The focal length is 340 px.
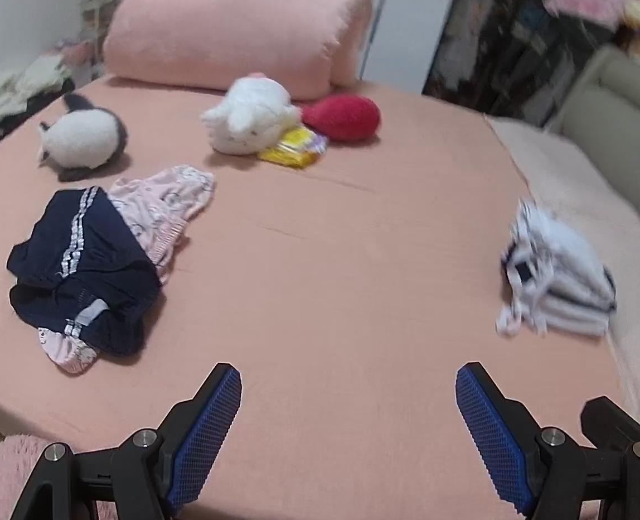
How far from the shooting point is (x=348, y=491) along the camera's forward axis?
0.265 m

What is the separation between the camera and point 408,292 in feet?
1.520

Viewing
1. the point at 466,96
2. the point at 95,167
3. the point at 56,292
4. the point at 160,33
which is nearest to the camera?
the point at 56,292

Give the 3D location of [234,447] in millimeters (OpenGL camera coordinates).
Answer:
(-82, -171, -279)

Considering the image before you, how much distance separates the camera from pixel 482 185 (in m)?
0.761

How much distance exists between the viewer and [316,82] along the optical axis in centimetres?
87.7

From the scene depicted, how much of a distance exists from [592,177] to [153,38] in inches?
58.83

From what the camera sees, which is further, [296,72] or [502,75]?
[502,75]

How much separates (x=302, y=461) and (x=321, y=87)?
3.031ft

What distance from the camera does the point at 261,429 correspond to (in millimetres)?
297

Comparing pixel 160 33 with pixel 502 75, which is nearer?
pixel 160 33

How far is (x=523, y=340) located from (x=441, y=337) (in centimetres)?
14.2

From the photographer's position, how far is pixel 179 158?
0.622m

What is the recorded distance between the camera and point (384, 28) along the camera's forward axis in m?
1.704

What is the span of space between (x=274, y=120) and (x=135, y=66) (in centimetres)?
61.7

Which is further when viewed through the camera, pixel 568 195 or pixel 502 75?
pixel 502 75

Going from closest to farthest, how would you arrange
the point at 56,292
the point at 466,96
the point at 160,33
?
the point at 56,292
the point at 160,33
the point at 466,96

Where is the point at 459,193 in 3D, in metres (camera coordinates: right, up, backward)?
(0.301, 0.147, -0.699)

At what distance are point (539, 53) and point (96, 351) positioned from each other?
2567 mm

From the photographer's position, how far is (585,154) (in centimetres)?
103.1

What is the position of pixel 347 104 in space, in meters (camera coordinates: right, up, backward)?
(0.057, 0.351, -0.719)

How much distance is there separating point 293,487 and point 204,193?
44.8 cm

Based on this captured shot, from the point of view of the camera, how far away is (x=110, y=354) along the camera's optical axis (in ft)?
1.023
